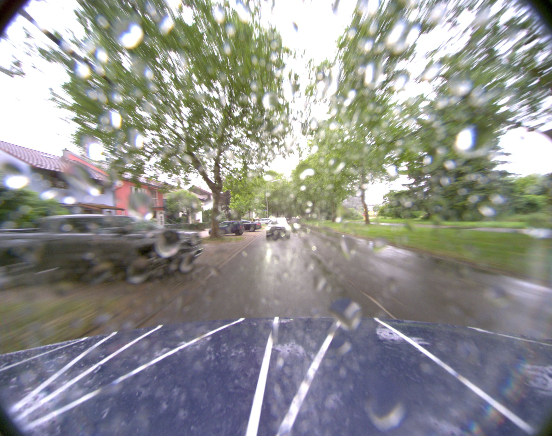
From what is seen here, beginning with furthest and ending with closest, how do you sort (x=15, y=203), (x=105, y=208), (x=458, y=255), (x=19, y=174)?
(x=105, y=208) > (x=19, y=174) > (x=15, y=203) > (x=458, y=255)

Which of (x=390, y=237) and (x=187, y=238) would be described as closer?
(x=187, y=238)

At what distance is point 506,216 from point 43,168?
43281 mm

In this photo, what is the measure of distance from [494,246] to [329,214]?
68901 millimetres

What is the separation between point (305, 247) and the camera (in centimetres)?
1037

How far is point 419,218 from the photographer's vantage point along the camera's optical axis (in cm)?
3590

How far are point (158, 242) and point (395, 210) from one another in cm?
4723

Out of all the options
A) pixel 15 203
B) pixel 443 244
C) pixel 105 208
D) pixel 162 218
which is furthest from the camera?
pixel 162 218

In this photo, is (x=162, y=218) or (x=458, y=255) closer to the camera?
(x=458, y=255)

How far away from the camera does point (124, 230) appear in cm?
518

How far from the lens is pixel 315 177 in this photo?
35753 mm

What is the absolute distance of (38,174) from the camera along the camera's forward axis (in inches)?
566

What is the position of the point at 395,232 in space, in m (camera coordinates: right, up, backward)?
(8.63, -0.87, -14.11)

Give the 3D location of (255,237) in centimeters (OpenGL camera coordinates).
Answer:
(-183, -150, -1677)

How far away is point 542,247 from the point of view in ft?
20.9

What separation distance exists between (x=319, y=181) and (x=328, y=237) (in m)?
20.1

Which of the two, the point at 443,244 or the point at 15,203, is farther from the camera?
the point at 15,203

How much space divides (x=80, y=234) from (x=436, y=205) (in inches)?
1400

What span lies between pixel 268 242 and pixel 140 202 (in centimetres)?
2012

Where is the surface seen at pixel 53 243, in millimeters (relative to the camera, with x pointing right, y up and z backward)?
(-5603, -570, -4862)

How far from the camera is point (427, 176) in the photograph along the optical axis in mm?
28577

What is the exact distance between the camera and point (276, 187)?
165ft

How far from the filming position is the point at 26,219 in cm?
1004
